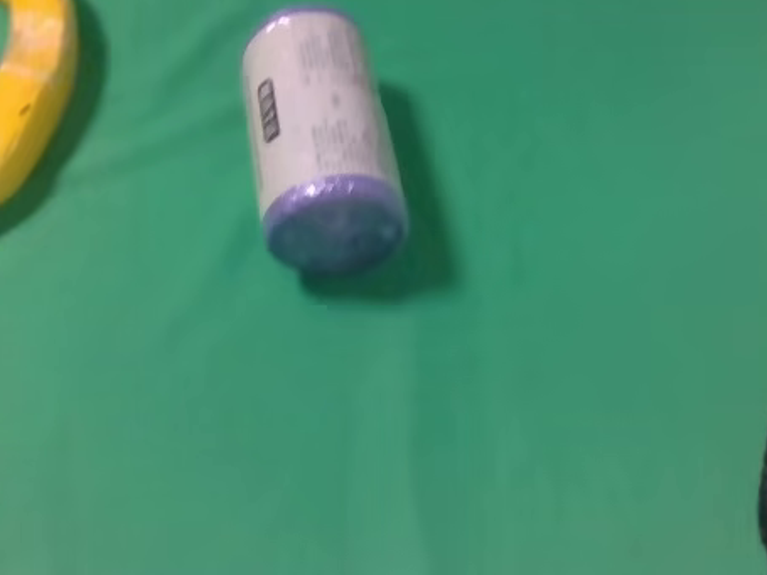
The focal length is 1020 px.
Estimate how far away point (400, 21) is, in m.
0.576
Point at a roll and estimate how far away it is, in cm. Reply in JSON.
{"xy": [329, 188], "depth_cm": 41.6}
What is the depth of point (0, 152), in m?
0.473
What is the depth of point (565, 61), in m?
0.554
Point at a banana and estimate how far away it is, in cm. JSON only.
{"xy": [17, 115], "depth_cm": 48.7}
